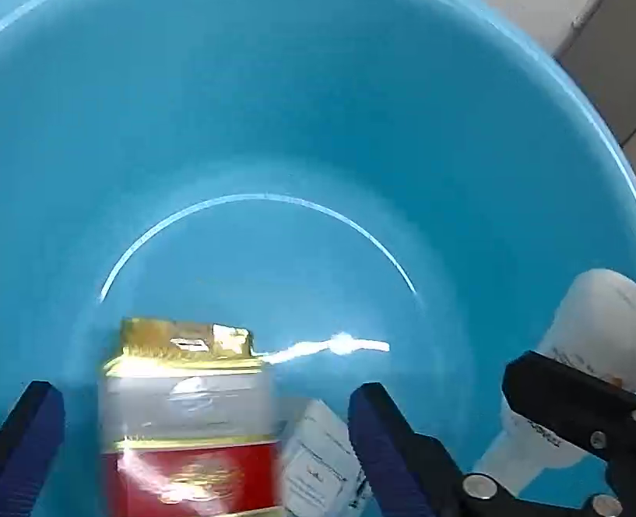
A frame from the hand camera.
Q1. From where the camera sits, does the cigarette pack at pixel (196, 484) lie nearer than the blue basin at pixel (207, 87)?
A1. Yes

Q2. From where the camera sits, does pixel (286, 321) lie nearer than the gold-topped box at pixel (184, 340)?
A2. No

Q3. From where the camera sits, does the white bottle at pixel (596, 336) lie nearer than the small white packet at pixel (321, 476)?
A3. Yes

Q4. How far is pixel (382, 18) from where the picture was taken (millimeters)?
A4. Approximately 174 mm.

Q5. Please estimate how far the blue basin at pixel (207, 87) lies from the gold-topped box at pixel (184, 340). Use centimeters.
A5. Close to 10.2 cm.

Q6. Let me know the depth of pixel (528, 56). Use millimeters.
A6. Close to 177 mm.

